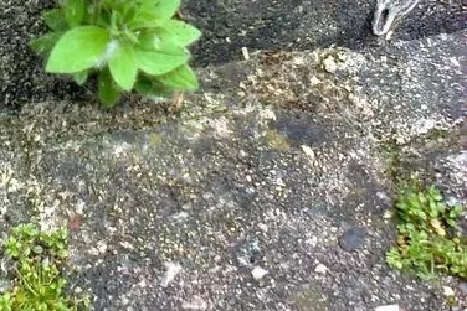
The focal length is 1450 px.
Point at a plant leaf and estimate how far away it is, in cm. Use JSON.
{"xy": [78, 50], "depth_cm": 67.4}
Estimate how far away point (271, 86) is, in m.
0.774
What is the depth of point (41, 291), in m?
0.668
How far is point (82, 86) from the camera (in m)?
0.751
